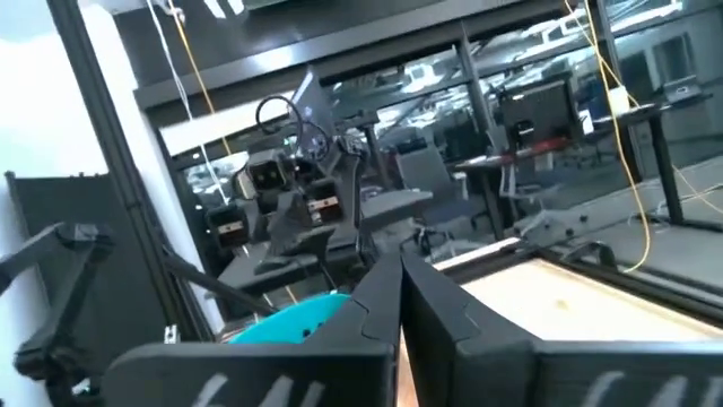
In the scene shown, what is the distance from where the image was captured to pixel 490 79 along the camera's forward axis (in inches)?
152.06

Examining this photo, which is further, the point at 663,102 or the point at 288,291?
the point at 663,102

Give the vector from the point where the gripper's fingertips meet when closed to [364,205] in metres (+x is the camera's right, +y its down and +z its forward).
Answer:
(-0.021, -0.014, 1.334)

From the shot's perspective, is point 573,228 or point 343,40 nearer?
point 573,228

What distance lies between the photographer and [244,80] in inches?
139.84

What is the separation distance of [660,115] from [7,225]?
145.38 inches

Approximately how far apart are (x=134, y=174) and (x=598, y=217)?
3617mm

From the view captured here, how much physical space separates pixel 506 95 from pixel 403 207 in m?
1.48

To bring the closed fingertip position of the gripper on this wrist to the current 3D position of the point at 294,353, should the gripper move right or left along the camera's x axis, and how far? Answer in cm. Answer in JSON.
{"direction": "left", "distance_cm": 1.7}

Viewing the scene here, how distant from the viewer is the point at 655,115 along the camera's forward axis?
2482 millimetres

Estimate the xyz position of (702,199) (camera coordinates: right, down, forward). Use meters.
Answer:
(2.820, -0.038, 3.049)

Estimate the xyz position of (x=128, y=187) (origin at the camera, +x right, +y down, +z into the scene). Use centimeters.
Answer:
(-43.9, -3.1, 66.8)

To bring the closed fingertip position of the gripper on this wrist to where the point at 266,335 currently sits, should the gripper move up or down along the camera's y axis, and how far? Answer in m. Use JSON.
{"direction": "down", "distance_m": 0.187}

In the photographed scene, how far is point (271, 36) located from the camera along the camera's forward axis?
3.54 metres

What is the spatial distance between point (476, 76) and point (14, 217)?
378.4 cm

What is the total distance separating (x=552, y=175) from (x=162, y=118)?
12.376ft

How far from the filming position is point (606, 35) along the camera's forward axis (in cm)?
388.4

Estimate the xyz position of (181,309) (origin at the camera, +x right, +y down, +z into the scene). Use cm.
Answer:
(-35.6, 20.1, 69.7)

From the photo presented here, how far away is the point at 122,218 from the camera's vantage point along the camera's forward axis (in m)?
0.67

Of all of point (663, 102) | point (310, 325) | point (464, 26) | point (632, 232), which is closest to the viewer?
point (310, 325)

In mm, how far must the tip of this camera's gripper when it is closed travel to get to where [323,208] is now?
408

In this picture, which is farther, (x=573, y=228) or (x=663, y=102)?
(x=573, y=228)

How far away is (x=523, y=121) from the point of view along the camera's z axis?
2278 millimetres

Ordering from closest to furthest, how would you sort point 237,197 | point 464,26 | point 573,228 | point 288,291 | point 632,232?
point 237,197 → point 288,291 → point 632,232 → point 573,228 → point 464,26

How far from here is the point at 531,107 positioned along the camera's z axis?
7.428 feet

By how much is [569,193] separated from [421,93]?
1.79 metres

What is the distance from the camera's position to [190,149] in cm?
353.7
